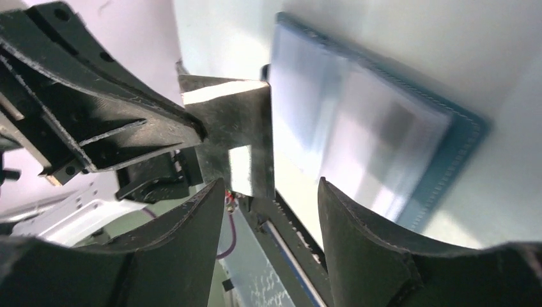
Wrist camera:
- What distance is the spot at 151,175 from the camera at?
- 35.4 cm
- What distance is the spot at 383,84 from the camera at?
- 13.3 cm
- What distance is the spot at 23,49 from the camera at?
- 14.5 cm
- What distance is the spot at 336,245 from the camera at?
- 10.5 cm
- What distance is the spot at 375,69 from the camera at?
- 14.0 cm
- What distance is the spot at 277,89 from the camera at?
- 21.6 cm
